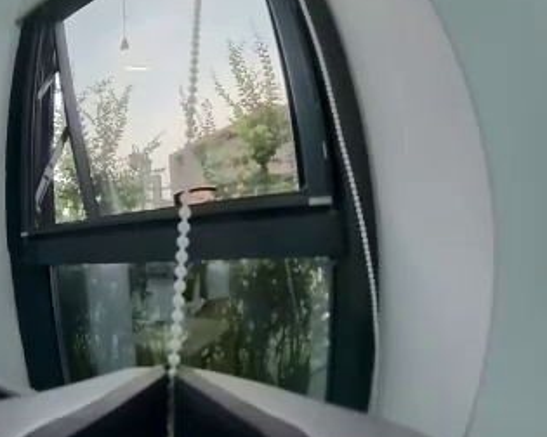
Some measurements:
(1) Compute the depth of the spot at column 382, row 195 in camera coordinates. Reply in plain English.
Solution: That's 0.312 m.
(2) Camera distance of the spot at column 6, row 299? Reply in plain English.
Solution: 0.384 m.
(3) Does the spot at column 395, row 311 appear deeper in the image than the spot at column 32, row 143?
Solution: No.
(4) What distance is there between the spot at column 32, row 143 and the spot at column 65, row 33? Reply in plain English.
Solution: The distance is about 0.427 m.
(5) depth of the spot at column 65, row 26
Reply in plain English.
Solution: Its depth is about 0.575 m.
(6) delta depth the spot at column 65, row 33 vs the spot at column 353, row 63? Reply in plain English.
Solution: The gap is 0.246 m.
